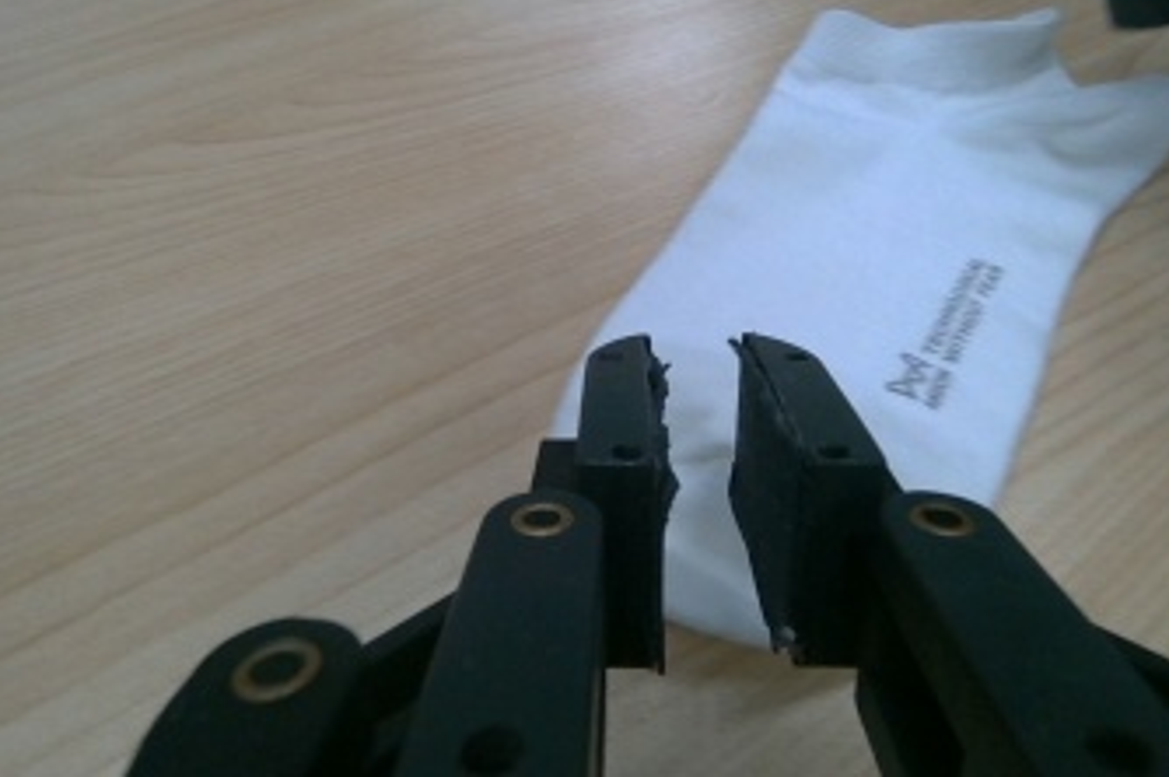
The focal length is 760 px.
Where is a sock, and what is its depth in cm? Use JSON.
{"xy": [880, 243], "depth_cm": 16.9}
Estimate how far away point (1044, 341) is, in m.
0.155
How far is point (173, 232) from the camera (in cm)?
17.5
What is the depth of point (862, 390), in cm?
14.5
